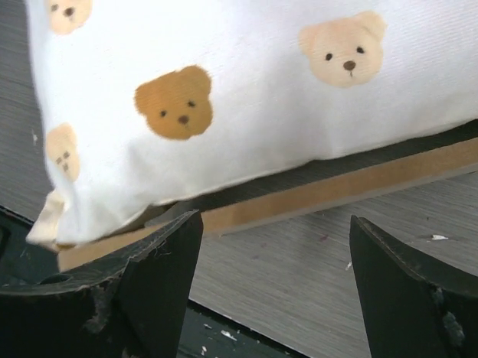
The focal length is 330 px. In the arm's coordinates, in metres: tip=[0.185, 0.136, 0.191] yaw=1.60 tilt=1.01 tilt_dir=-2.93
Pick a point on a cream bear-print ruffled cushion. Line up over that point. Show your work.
Cream bear-print ruffled cushion: at (203, 93)
Going straight down, the gripper lands at: (329, 221)
Gap right in the image ≈ -0.041 m
Gap up in the image ≈ 0.066 m
Image right, in the arm's axes = (cos(yaw), sin(yaw)) = (cos(1.60), sin(1.60)) = (-0.029, 1.000)
Image up, in the arm's axes = (-sin(yaw), cos(yaw)) = (-1.000, -0.029)
Move = gap right × image right + gap up × image up = -0.041 × (-0.029, 1.000) + 0.066 × (-1.000, -0.029) = (-0.065, -0.043) m
New position = tip + move = (0.185, 0.136) + (-0.065, -0.043) = (0.120, 0.093) m
Length of the move = √((-0.065)² + (-0.043)²) = 0.078 m
Lined up already (within 0.02 m)? 0.078 ≥ 0.02, so no
